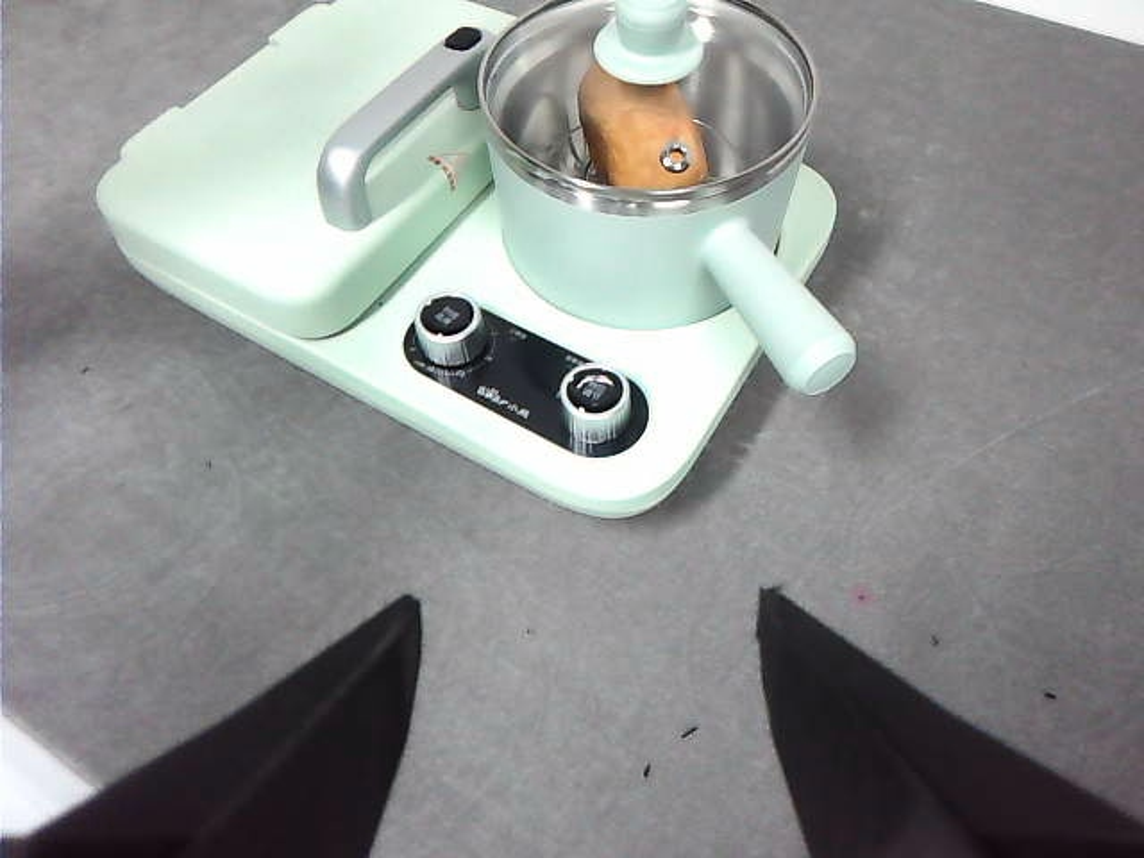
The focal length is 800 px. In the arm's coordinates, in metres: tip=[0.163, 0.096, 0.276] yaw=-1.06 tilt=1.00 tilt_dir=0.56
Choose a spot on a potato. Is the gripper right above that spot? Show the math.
Potato: at (640, 134)
Going straight down, the gripper lands: below the image
Error right in the image ≈ 0.015 m
Error up in the image ≈ 0.284 m
Image right, in the arm's axes = (cos(yaw), sin(yaw)) = (cos(-1.06), sin(-1.06)) = (0.489, -0.872)
Image up, in the arm's axes = (-sin(yaw), cos(yaw)) = (0.872, 0.489)
Move = error right · image right + error up · image up = 0.015 · (0.489, -0.872) + 0.284 · (0.872, 0.489) = (0.255, 0.126) m
Goal = tip + move = (0.163, 0.096) + (0.255, 0.126) = (0.418, 0.222) m
Distance to move = √(0.255² + 0.126²) = 0.284 m
Lined up (within 0.02 m)? 0.284 ≥ 0.02, so no
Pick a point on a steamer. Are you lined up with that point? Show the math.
Steamer: at (624, 249)
Going straight down, the gripper lands: below the image
Error right in the image ≈ 0.006 m
Error up in the image ≈ 0.232 m
Image right, in the arm's axes = (cos(yaw), sin(yaw)) = (cos(-1.06), sin(-1.06)) = (0.489, -0.872)
Image up, in the arm's axes = (-sin(yaw), cos(yaw)) = (0.872, 0.489)
Move = error right · image right + error up · image up = 0.006 · (0.489, -0.872) + 0.232 · (0.872, 0.489) = (0.205, 0.108) m
Goal = tip + move = (0.163, 0.096) + (0.205, 0.108) = (0.368, 0.204) m
Distance to move = √(0.205² + 0.108²) = 0.232 m
Lined up (within 0.02 m)? 0.232 ≥ 0.02, so no
